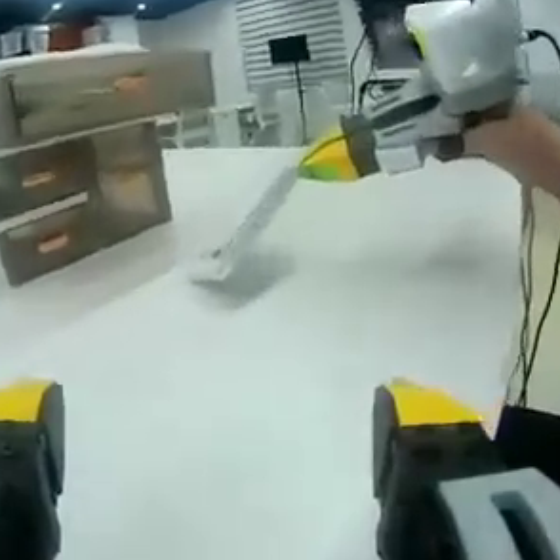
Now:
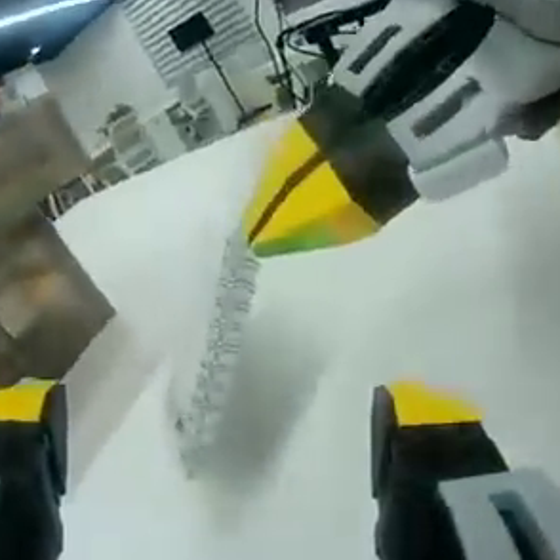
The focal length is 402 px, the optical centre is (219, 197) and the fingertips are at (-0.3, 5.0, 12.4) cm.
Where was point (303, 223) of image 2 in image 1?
[324, 161]
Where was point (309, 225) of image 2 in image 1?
[326, 162]
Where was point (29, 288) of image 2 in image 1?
[127, 173]
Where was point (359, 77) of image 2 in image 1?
[373, 113]
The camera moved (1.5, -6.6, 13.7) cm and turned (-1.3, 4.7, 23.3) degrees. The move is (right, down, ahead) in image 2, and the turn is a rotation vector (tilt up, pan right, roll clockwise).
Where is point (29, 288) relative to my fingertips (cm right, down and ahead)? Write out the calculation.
Match in image 1: (127, 173)
Lens distortion: too large to triangulate
Depth by eye ≈ 31.3 cm
Right of the camera ≈ -16.3 cm
Down from the camera ≈ 7.9 cm
Offset = (right, down, depth) - fingertips = (-16.3, 7.9, 31.3) - (-0.3, 5.0, 12.4) = (-16.0, 2.9, 18.9) cm
If I closed now, would that point be between the fingertips? no
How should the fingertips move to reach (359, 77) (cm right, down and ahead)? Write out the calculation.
Match in image 1: (373, 113)
Lens distortion: too large to triangulate
Depth by eye ≈ 13.8 cm
Right of the camera ≈ 5.2 cm
Down from the camera ≈ -4.5 cm
Offset = (right, down, depth) - fingertips = (5.2, -4.5, 13.8) - (-0.3, 5.0, 12.4) = (5.5, -9.5, 1.4) cm
If I closed now, would that point be between the fingertips? no
